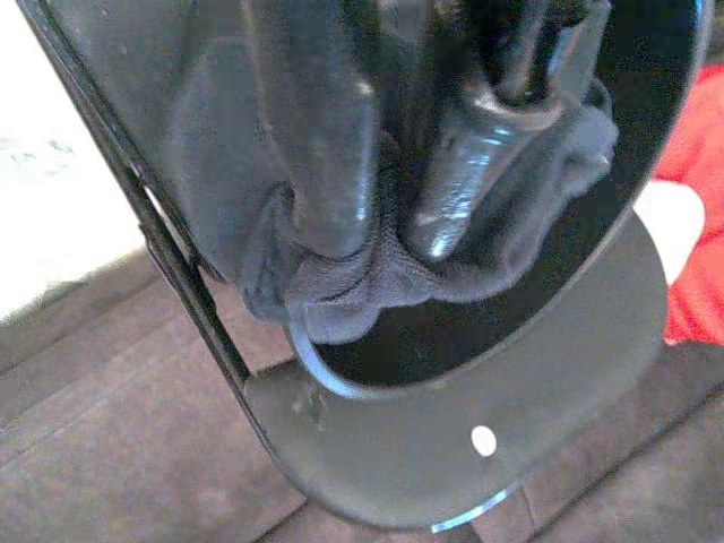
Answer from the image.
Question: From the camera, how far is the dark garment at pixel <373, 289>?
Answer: 8.4 centimetres

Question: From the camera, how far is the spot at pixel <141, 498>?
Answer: 56.5 centimetres

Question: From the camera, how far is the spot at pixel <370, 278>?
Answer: 8.3 centimetres

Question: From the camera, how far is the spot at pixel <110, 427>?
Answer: 51.2 centimetres

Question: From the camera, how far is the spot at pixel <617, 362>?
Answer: 39.6 centimetres

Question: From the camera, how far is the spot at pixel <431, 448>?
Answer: 36.0 centimetres

